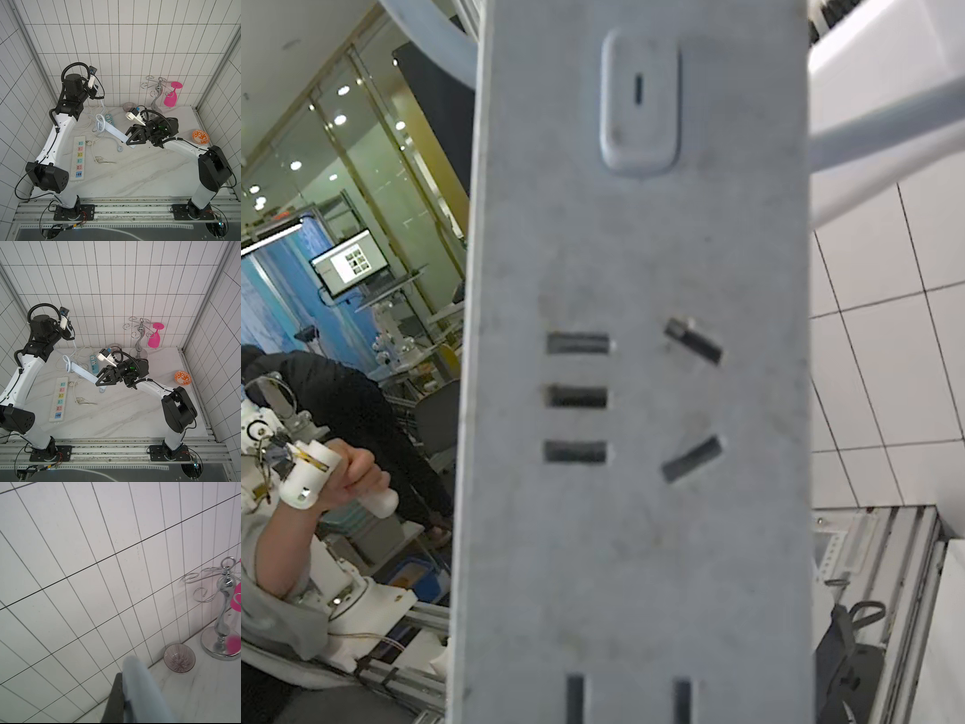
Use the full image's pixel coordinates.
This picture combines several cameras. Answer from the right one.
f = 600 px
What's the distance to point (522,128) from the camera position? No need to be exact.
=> Approximately 8 cm.
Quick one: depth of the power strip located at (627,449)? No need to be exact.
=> Approximately 8 cm.
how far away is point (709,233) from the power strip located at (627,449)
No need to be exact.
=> Approximately 3 cm.
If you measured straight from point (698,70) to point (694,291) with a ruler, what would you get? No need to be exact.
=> Approximately 3 cm.
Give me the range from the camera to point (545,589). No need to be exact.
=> Approximately 7 cm.
